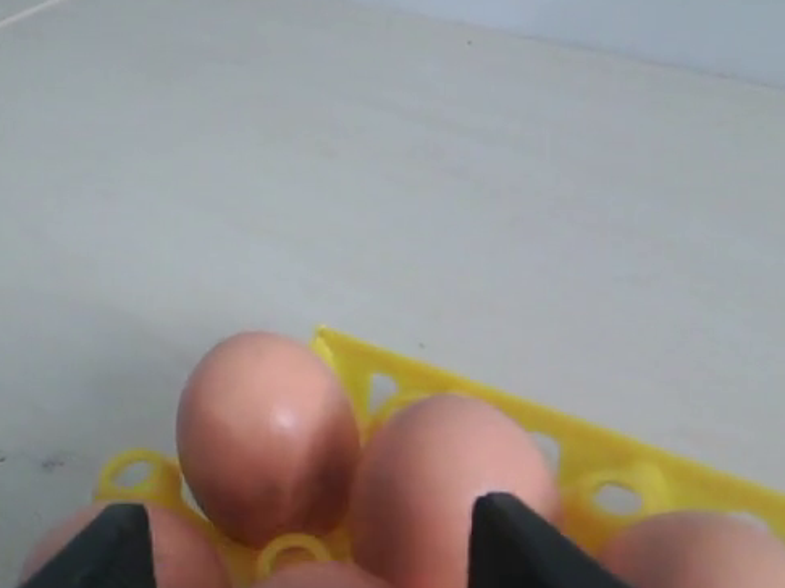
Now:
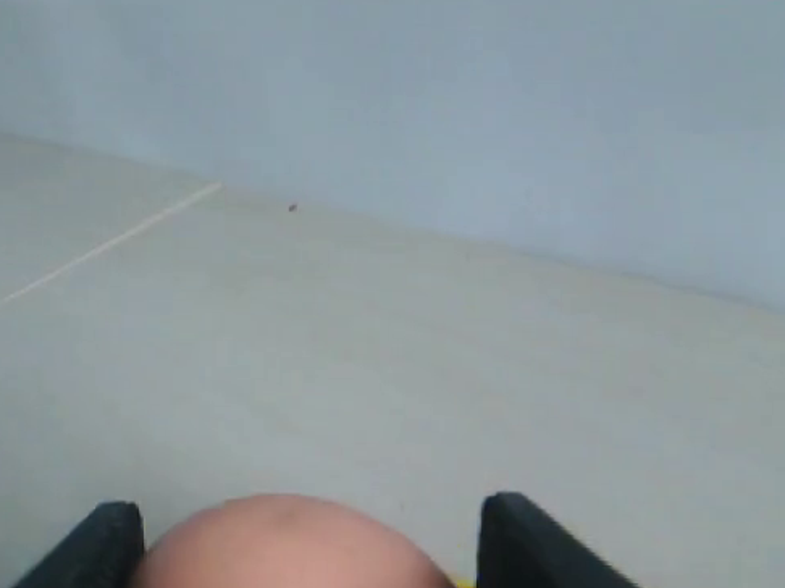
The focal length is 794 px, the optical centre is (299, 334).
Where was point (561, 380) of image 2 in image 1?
[600, 187]
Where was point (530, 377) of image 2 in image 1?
[561, 183]
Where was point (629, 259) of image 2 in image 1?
[667, 57]
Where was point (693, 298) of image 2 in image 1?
[750, 101]
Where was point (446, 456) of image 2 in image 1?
[464, 271]
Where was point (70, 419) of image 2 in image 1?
out of view
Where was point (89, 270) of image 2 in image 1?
out of view
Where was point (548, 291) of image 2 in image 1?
[570, 91]
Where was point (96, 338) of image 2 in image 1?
out of view
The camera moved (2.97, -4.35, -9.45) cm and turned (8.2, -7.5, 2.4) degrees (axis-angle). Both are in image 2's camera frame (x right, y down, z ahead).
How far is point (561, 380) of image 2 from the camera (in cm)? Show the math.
In image 1: (600, 187)
Lens distortion: small
Without the rotation = (600, 187) rotated by (-8.2, 7.5, -2.4) degrees = (715, 282)
Disparity in x = 715 − 561 = 154 px
Pixels from centre = 715 − 299 = 416 px
Depth = (focal length × move right − pixels from centre × move ahead) / disparity = (794 × 2.97 − 416 × (-9.45)) / 154 = (2358.18 − (-3931.2)) / 154 = 6289.38 / 154 = 40.8 cm
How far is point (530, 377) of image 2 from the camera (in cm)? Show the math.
In image 1: (561, 183)
Lens distortion: small
Without the rotation = (561, 183) rotated by (-8.2, 7.5, -2.4) degrees = (672, 280)
Disparity in x = 672 − 530 = 142 px
Pixels from centre = 672 − 299 = 373 px
Depth = (focal length × move right − pixels from centre × move ahead) / disparity = (794 × 2.97 − 373 × (-9.45)) / 142 = (2358.18 − (-3524.85)) / 142 = 5883.03 / 142 = 41.4 cm
